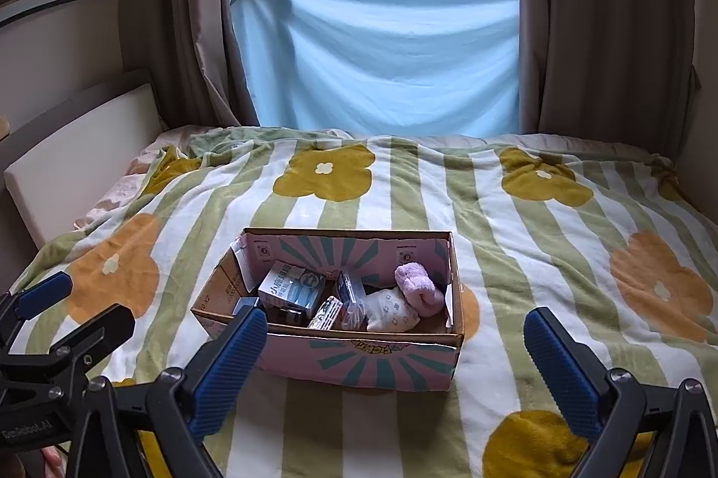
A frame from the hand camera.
In terms of distance to the camera, which is greater: the flowered blanket at pixel 568,232 or the cardboard box at pixel 363,359?

The flowered blanket.

Could you check which is nearer to the camera, the blue-and-white carton at pixel 293,289 or the light blue sheet at pixel 383,52?

The blue-and-white carton.

How wide must the gripper open to fit around the pink rolled cloth at pixel 418,284? In centimeters, please. A rough figure will do.

4 cm.

